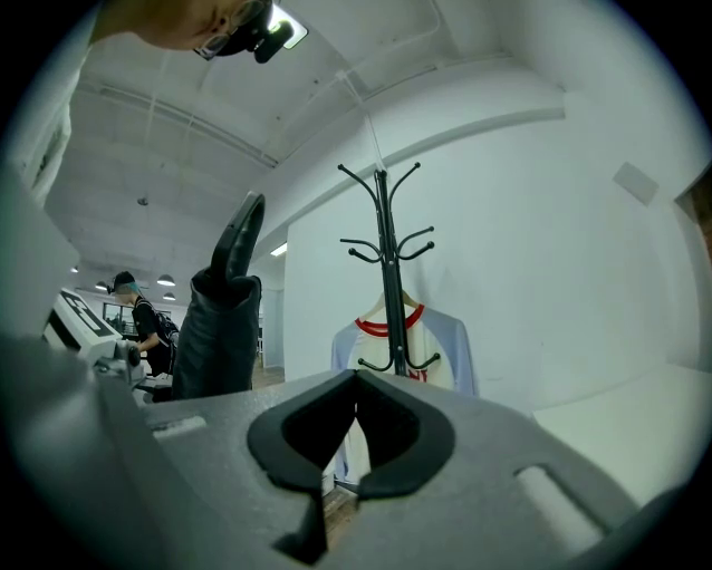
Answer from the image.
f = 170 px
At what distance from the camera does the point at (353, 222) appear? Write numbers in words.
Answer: Four feet.
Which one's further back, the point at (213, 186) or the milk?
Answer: Not in view.
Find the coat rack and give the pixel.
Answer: (387, 255)
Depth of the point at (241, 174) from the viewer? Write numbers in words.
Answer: Eight feet.
